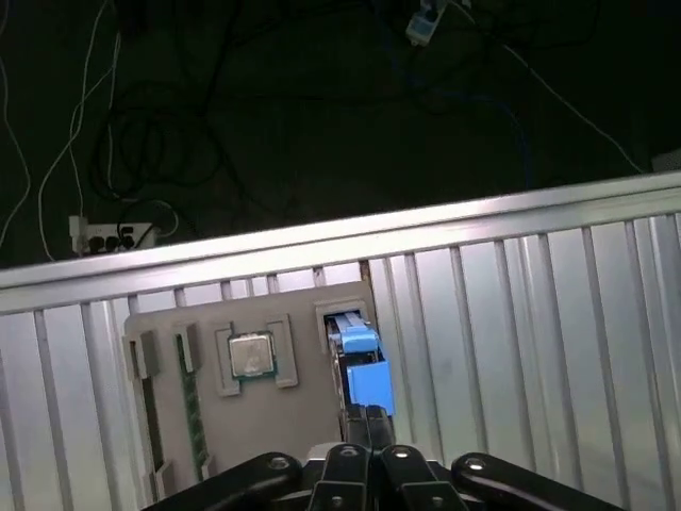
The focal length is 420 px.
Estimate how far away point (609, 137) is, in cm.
122.6
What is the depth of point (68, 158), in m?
1.183
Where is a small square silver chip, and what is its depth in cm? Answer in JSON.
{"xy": [251, 356], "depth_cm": 33.7}
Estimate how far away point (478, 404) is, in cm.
36.5
